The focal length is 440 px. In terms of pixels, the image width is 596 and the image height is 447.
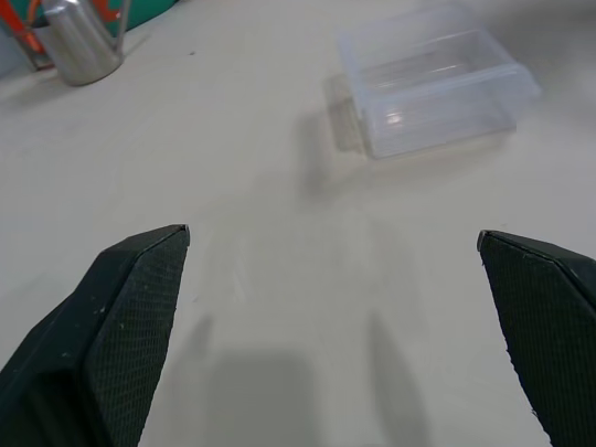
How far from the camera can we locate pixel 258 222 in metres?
0.27

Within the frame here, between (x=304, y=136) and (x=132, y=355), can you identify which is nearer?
(x=132, y=355)

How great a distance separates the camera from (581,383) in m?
0.07

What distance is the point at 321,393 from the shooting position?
18.6 cm

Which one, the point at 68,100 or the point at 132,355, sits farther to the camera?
the point at 68,100

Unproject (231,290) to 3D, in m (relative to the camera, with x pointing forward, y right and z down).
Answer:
(0.241, -0.037, 0.037)

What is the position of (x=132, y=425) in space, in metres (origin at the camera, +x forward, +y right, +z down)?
(0.072, -0.027, 0.034)

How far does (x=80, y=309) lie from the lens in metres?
0.07

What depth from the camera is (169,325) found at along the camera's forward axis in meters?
0.09

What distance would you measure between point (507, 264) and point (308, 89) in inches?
11.98

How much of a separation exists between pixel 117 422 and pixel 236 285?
17.6 cm

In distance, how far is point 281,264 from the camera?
0.804ft

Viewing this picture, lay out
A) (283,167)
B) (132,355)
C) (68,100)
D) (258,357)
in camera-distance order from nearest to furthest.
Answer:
1. (132,355)
2. (258,357)
3. (283,167)
4. (68,100)

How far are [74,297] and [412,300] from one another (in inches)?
6.48

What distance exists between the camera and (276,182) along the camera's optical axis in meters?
0.29

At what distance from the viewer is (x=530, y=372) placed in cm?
8.2

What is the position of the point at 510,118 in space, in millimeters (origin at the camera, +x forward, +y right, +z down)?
(263, 131, -65)

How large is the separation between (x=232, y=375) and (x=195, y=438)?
0.099 feet

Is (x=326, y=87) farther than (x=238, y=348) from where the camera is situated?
Yes

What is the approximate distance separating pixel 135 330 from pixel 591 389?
0.239 ft

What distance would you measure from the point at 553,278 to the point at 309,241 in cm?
18.2

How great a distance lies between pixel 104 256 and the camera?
0.251ft

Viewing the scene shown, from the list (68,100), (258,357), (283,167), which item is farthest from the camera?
(68,100)
